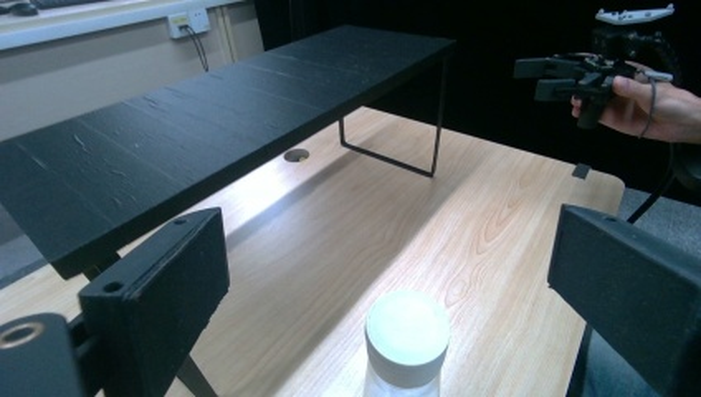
How far would I have to move to get from the bottle at (407,330) to the surface at (319,242) in a straight line in centimeters? -> 26.0 cm
Would you say the surface at (242,260) sits under 19 cm away from the camera? -> No
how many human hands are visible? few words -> Just one hand
Check whether the distance from the camera to the bottle at (407,330) is below 60 cm. -> Yes
Find the depth of the surface at (319,242). Measure in centimeters. -> 47.6 cm
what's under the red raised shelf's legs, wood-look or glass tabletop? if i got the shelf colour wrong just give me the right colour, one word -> Black
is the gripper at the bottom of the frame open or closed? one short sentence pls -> The gripper is open.
